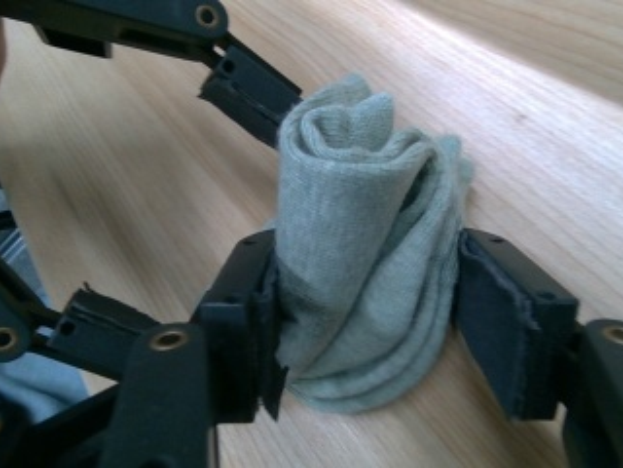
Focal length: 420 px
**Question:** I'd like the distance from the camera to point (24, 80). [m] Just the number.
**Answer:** 0.244

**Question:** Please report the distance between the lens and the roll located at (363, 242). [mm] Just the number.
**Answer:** 76

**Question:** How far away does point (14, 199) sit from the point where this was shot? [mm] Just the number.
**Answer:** 211

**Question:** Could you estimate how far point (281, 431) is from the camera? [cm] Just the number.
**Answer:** 11.7

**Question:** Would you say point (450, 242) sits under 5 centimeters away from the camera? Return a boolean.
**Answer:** False

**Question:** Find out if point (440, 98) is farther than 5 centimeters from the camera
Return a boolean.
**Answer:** True

